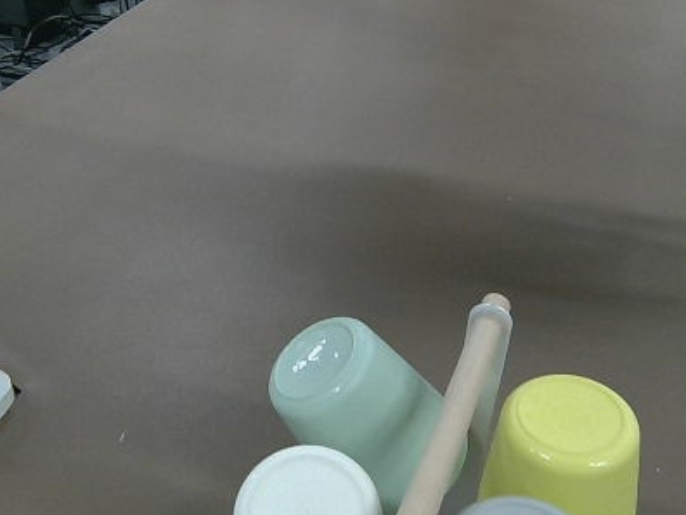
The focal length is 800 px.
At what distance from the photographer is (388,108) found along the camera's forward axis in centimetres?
93.7

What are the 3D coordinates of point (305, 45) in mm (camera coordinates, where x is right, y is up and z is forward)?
(-50, 281, 1084)

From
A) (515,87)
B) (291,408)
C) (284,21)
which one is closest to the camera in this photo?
(291,408)

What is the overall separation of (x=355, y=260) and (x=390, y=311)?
0.073 metres

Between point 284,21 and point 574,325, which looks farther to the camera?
point 284,21

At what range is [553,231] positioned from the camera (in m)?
0.741

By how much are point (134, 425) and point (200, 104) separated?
0.491 metres

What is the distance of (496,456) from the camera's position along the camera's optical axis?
13.81 inches

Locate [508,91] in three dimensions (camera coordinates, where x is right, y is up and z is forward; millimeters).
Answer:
(199, 200, 981)

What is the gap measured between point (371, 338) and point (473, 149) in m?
0.531

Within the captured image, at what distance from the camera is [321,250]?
0.710 meters

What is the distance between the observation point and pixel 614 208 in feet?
2.543

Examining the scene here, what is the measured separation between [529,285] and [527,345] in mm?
76

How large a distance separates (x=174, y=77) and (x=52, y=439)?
580mm

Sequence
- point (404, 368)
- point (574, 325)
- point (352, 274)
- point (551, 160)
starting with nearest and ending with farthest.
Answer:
point (404, 368) → point (574, 325) → point (352, 274) → point (551, 160)

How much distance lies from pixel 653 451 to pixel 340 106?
1.798ft

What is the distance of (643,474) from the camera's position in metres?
0.519

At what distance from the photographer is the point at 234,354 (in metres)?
0.600

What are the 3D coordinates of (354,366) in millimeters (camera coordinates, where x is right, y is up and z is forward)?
(5, -49, 355)

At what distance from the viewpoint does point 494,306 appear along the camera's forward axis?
37.1 centimetres

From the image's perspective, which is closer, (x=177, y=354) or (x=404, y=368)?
(x=404, y=368)

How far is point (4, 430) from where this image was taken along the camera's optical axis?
53.3 centimetres
